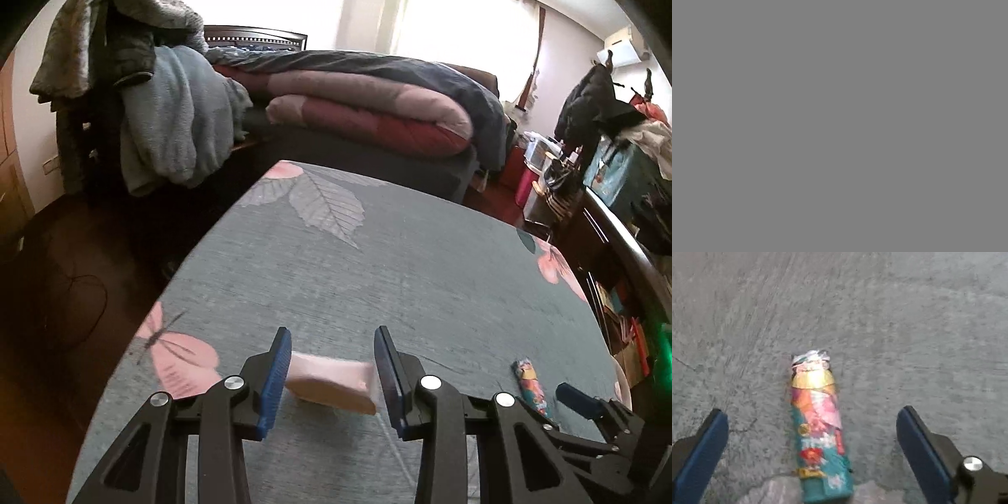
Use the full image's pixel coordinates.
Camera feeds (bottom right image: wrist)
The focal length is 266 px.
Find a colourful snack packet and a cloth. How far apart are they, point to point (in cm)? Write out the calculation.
Colourful snack packet: pixel (820, 438), depth ≈ 11.5 cm
Cloth: pixel (857, 270), depth ≈ 19.9 cm
Difference in the image plane ≈ 10.3 cm
Depth difference = 19.9 - 11.5 = 8.4 cm
Straight-line distance = √(difference in the image plane² + depth difference²) = √(10.3² + 8.4²) = 13.3 cm
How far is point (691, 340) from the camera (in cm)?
17.0
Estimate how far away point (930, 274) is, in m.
0.191
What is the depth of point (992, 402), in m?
0.125
